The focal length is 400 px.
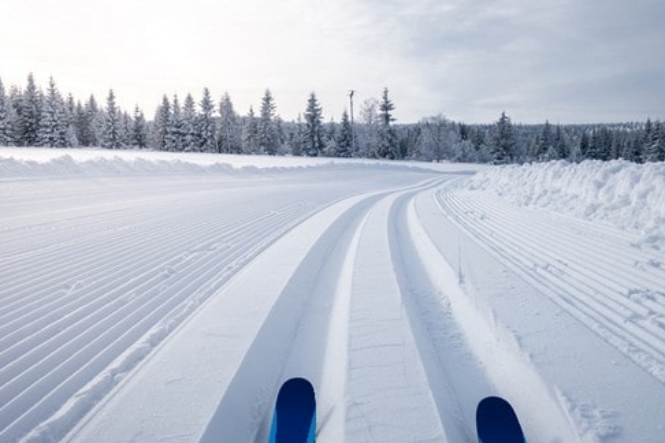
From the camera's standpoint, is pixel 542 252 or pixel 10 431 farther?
pixel 542 252

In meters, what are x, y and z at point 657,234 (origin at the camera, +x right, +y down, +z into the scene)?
(4.79, 0.19, 5.80)

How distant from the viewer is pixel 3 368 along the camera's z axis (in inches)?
127

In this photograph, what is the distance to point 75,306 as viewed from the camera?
4.43 meters

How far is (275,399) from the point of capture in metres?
3.02

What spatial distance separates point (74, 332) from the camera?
385cm

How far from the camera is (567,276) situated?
5237mm

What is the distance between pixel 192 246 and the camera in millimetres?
7341

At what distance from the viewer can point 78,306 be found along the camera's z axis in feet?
14.6

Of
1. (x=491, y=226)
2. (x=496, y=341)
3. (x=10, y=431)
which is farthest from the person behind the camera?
(x=491, y=226)

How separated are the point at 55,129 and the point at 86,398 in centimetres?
6646

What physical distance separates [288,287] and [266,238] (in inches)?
124

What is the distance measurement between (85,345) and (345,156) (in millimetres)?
60173

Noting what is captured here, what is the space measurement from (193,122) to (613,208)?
202ft

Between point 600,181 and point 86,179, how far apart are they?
18065mm

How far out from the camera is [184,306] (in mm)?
4555

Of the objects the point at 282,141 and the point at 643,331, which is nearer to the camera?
the point at 643,331

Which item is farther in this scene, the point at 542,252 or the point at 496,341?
the point at 542,252

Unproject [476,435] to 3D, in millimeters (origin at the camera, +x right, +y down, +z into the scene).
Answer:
(936, 1385, 2561)

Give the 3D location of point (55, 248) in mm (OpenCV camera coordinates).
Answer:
(-4623, 445, 6822)

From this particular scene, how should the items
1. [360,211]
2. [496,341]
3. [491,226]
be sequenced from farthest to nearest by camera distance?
[360,211] > [491,226] > [496,341]

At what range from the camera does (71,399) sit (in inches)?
112

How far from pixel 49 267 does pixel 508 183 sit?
14.7 meters
